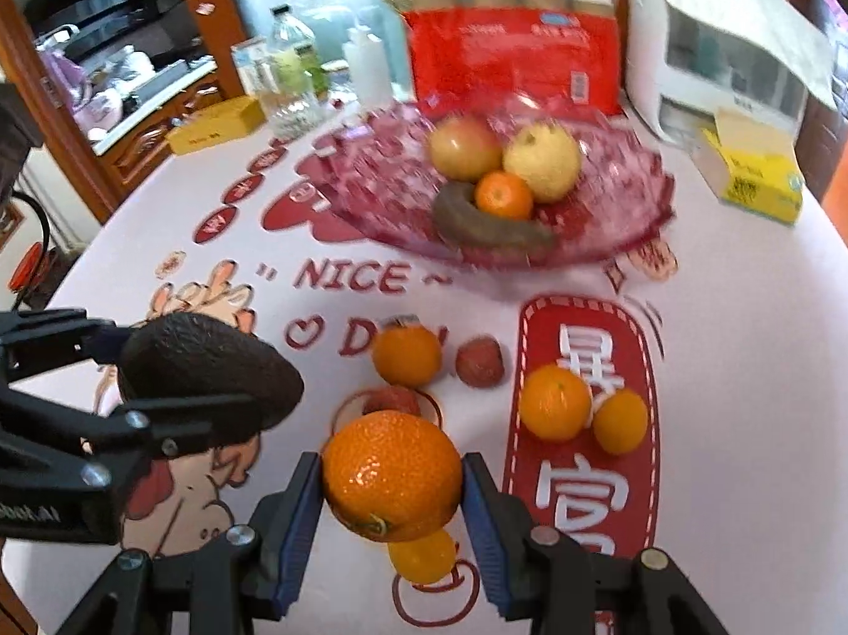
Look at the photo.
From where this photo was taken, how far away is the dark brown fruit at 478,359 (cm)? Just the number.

21

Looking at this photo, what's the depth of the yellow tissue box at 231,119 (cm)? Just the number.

49

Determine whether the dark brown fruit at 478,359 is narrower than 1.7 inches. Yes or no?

yes

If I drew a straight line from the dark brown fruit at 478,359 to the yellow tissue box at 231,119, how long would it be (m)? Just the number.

0.57

